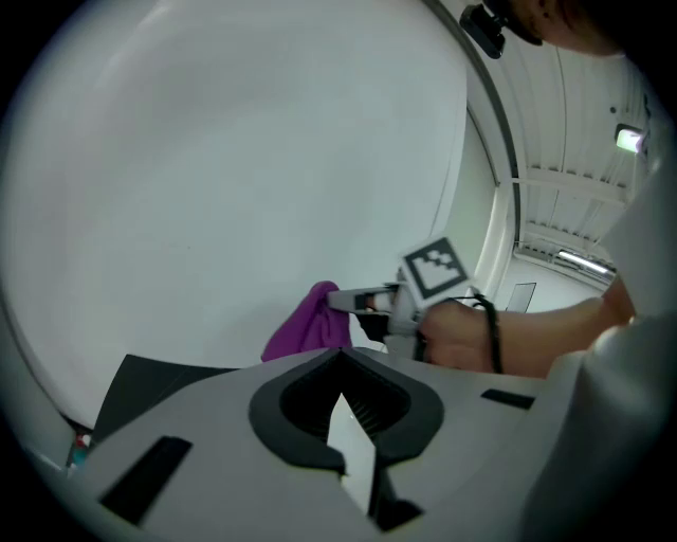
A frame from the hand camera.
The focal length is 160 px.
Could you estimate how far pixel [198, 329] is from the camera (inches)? 10.1 in
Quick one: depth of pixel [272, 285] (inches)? 12.3 in
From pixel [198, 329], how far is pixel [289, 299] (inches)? 8.2 in
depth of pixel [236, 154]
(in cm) 20.7 cm
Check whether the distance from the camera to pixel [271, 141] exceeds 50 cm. no
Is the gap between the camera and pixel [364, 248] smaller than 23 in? yes
